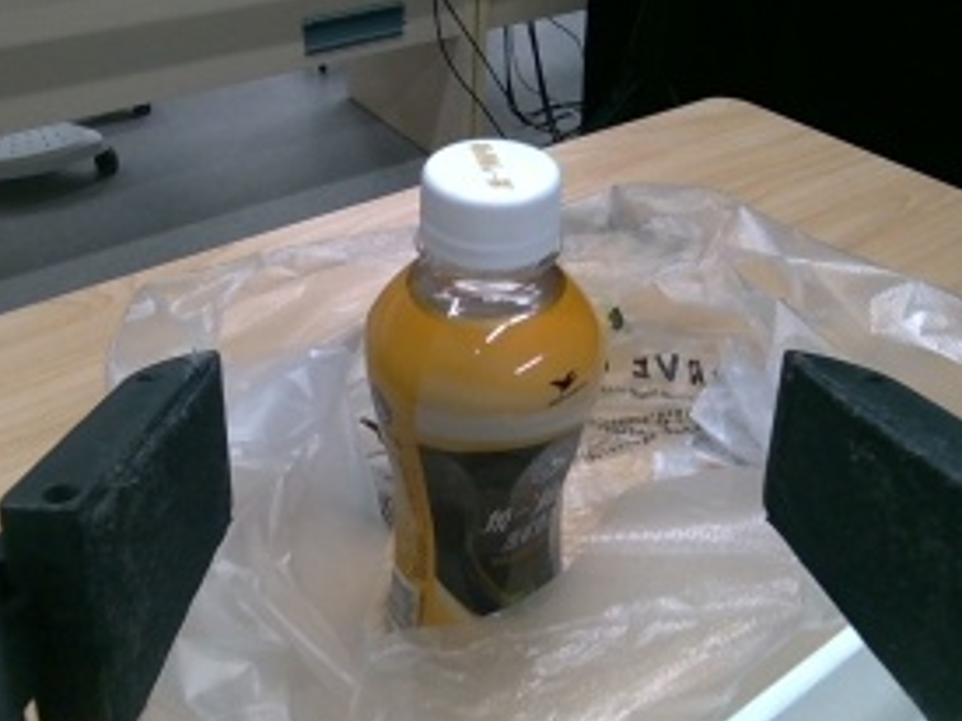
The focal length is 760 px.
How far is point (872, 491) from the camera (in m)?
0.080
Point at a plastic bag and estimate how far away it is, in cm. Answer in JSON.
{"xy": [582, 680], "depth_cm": 15.5}
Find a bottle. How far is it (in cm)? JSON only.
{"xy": [484, 344], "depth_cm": 16.5}
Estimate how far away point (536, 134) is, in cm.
188.6
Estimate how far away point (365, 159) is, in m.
1.870
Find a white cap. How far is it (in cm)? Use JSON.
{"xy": [491, 180], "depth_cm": 15.6}
